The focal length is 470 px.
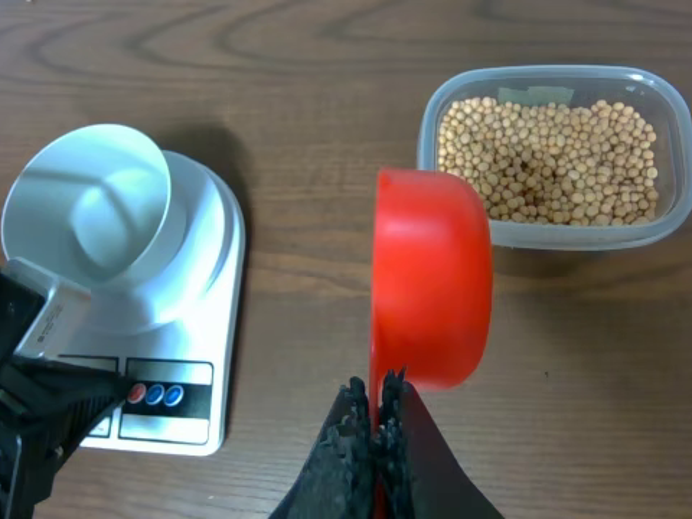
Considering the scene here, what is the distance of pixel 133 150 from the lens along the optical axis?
1.092 ft

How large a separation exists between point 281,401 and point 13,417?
156 millimetres

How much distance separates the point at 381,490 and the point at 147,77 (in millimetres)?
470

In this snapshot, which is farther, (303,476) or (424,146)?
(424,146)

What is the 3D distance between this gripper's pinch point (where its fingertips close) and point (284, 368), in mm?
253

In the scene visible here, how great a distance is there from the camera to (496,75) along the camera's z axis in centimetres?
30.0

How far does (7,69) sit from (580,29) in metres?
0.55

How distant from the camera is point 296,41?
0.43m

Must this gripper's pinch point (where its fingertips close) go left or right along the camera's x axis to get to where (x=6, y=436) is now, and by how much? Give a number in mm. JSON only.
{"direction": "left", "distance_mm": 163}

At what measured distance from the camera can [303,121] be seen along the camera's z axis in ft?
1.31

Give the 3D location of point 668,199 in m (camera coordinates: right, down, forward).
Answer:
(0.192, -0.036, 0.269)

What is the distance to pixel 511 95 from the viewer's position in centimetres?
30.7

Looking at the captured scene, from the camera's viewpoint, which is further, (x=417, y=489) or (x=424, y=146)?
(x=424, y=146)

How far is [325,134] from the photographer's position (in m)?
0.39

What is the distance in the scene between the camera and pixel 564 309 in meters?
0.32

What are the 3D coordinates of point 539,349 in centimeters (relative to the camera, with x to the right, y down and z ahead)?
(13.2, 6.1, 31.3)

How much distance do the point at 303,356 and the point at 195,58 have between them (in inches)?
11.78

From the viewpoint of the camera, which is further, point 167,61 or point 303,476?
point 167,61

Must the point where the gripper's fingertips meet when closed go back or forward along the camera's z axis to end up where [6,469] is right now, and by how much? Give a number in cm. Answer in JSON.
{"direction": "forward", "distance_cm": 13.2}

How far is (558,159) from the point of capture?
0.979ft

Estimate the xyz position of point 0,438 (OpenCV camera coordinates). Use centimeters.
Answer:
(-16.4, 8.5, 22.7)

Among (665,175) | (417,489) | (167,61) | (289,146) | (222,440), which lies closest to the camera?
(417,489)

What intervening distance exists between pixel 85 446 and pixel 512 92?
1.251 feet

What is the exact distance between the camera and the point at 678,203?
255 millimetres

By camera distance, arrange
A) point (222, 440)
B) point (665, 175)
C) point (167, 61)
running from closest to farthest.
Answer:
point (665, 175), point (222, 440), point (167, 61)

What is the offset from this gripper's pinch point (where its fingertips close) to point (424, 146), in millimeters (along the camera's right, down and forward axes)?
(46, -106, 198)

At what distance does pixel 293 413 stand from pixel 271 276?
10.2 centimetres
